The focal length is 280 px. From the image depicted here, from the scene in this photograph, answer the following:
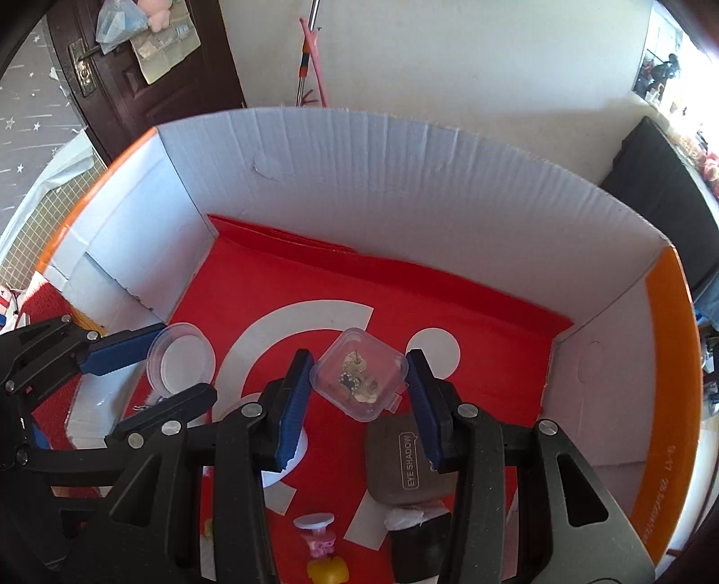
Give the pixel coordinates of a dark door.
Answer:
(117, 90)

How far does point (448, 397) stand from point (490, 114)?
43.21 inches

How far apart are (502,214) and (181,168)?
16.9 cm

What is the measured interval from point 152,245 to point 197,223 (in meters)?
0.040

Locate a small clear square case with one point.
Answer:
(360,380)

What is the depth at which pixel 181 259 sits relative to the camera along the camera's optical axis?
164 millimetres

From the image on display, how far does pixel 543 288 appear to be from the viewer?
0.115 meters

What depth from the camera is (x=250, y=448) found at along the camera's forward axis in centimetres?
6.0

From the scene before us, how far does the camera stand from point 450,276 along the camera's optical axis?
139mm

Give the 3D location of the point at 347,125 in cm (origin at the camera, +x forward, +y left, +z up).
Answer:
(8.7, 0.4, 5.9)

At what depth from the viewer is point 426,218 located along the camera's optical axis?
11.2cm

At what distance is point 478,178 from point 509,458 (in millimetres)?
91

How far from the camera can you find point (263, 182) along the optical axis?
4.93 inches

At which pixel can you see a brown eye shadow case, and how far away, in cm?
[405,463], 11.5 cm

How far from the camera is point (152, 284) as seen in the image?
0.474 ft

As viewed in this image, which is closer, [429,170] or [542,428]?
[542,428]

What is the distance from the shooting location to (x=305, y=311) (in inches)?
6.68

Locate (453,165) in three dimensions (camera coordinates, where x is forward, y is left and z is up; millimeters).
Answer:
(85, -33, 42)

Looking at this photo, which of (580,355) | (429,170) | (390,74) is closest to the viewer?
(429,170)

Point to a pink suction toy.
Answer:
(317, 533)

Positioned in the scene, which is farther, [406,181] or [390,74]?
[390,74]
